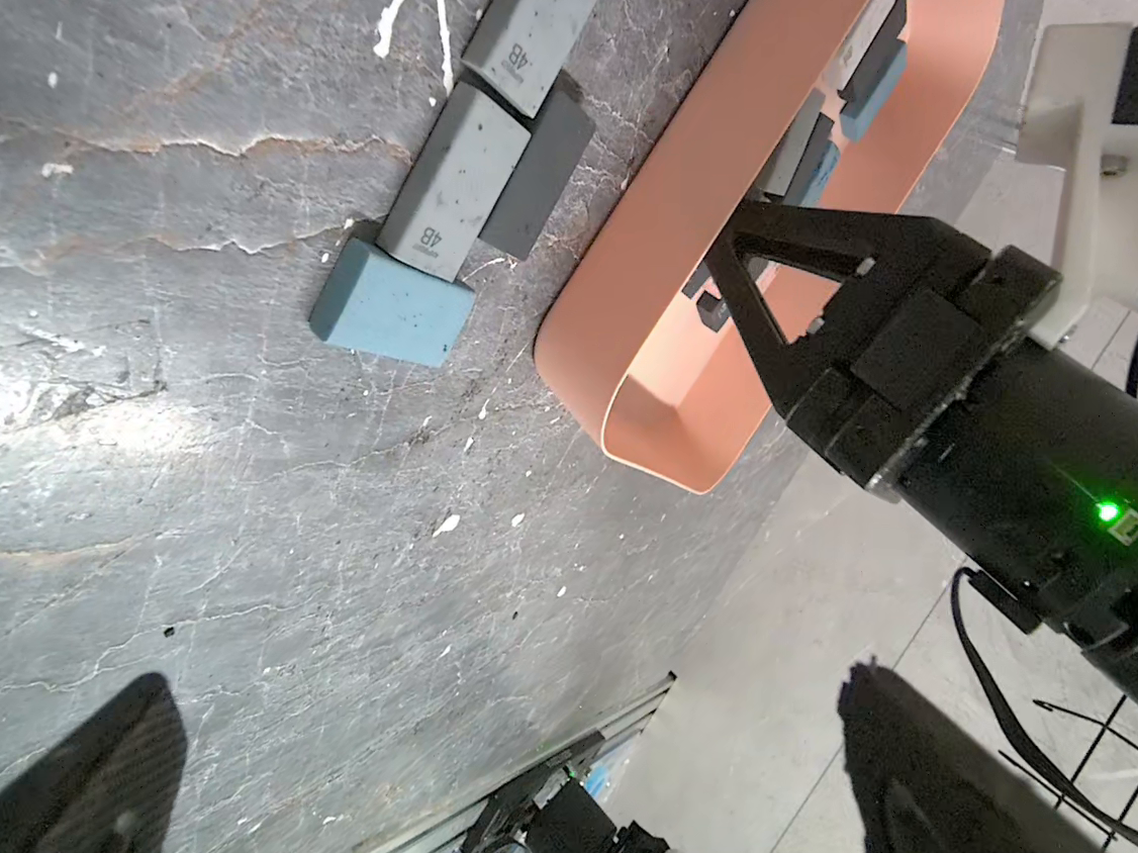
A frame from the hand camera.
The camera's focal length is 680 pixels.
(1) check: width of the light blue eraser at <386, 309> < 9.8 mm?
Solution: No.
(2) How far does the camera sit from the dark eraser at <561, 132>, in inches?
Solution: 7.6 in.
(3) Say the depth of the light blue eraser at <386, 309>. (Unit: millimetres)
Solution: 176 mm.
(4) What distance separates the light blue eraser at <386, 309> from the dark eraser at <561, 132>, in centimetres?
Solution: 6.8 cm.
